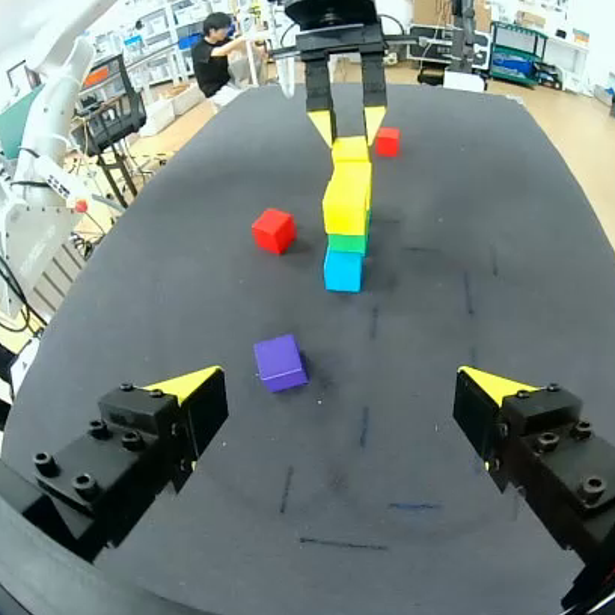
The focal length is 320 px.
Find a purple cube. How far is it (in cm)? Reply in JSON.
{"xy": [276, 354], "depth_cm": 21.2}
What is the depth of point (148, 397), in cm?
6.6
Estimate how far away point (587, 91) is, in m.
3.142
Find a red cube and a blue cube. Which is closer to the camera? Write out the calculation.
Red cube: pixel (273, 229), depth ≈ 29.8 cm
Blue cube: pixel (344, 264), depth ≈ 26.7 cm
Comparison: 26.7 < 29.8
Answer: blue cube
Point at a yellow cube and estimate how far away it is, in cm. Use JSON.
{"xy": [347, 149], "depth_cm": 26.8}
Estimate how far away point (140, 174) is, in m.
1.859
